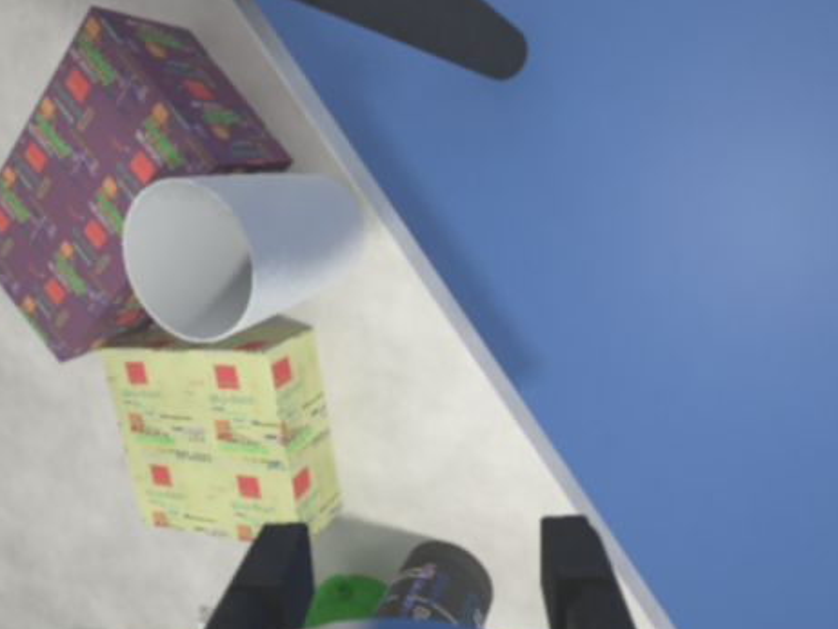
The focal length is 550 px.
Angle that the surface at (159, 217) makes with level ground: 90°
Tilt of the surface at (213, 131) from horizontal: 90°
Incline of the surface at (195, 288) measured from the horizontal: 89°
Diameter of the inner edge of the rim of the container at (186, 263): 8 cm
